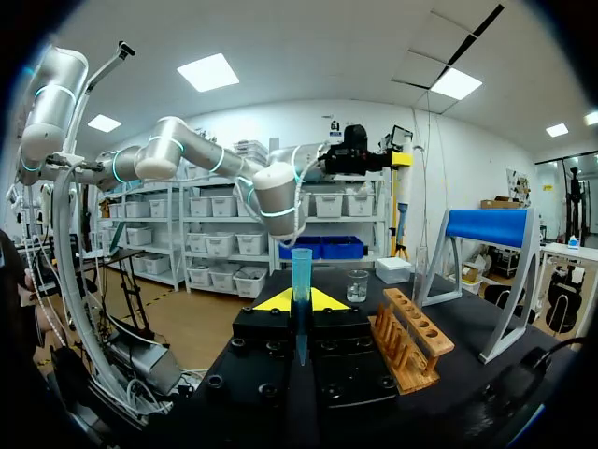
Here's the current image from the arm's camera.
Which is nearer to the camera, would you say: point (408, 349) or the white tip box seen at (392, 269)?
point (408, 349)
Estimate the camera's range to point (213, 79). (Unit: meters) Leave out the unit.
1.8
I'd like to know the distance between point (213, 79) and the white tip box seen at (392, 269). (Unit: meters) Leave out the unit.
2.6
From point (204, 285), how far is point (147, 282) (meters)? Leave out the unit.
1.2
